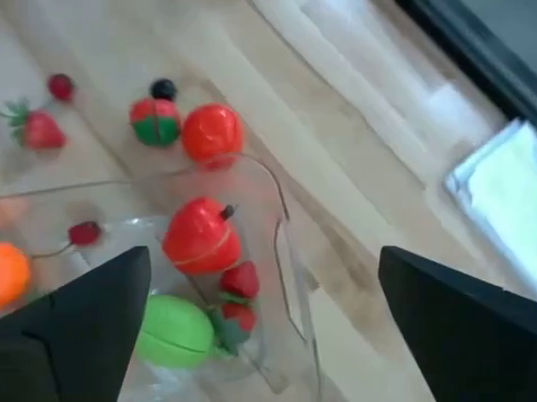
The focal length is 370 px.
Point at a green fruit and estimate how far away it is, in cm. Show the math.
Location: (177, 336)
Endpoints: (169, 367), (186, 301)
Span in the image = √((186 - 169)² + (367 - 301)²) = 68 px
Real span ≈ 4.7 cm
Distance = focal length × real span / span in the image = 370 × 4.7 / 68 = 25.6 cm
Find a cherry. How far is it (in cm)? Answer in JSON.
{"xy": [59, 84], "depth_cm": 32.3}
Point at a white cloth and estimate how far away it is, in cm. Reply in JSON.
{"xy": [523, 197], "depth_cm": 35.1}
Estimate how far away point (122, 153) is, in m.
0.332
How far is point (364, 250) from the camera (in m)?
0.332
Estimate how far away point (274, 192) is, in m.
0.338
